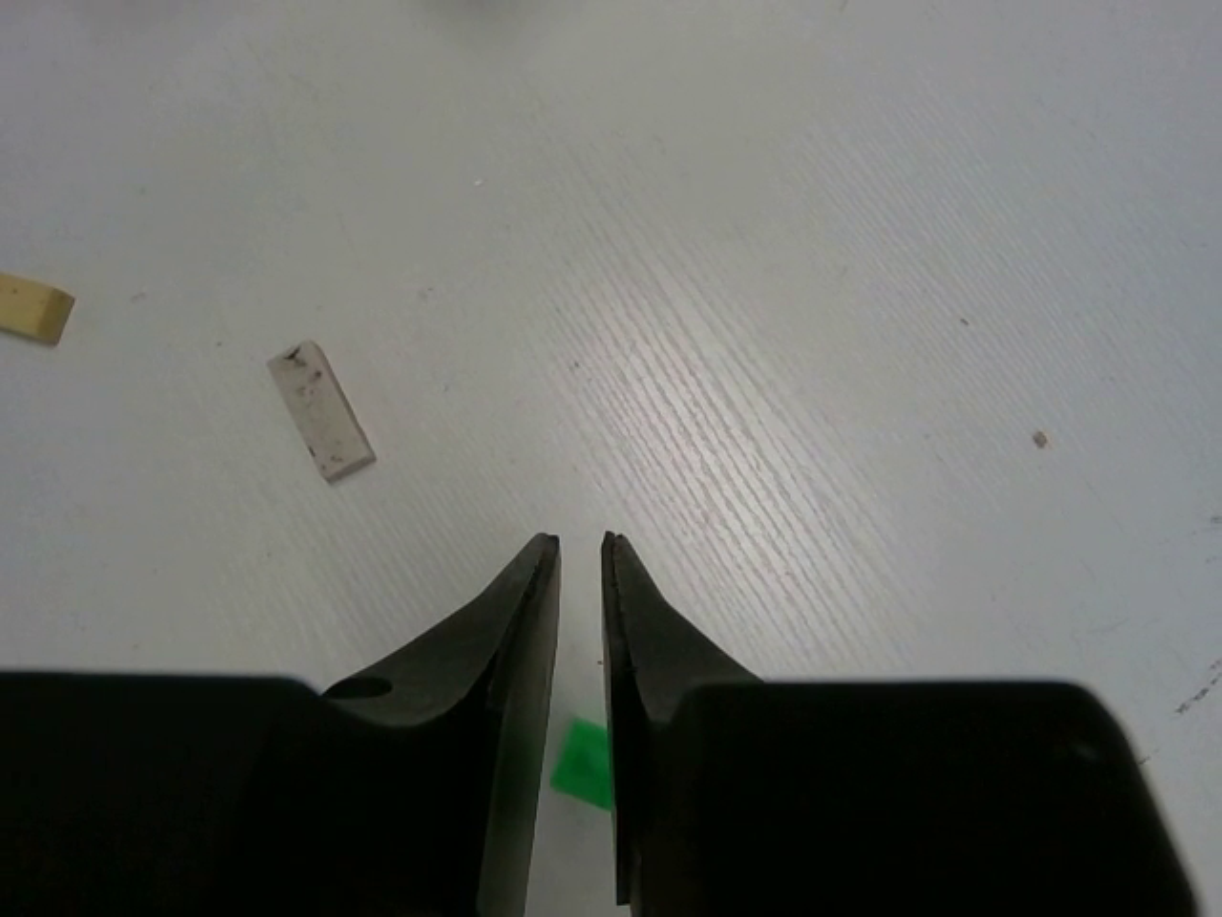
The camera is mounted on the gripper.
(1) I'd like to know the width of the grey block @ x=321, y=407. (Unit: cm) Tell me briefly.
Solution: About 2.3 cm.
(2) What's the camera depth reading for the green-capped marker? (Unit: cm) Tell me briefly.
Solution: Around 27.2 cm.
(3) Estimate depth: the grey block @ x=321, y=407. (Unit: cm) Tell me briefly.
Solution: Roughly 30.1 cm from the viewpoint.
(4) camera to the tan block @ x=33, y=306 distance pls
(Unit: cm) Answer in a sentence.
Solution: It's about 30.4 cm away.
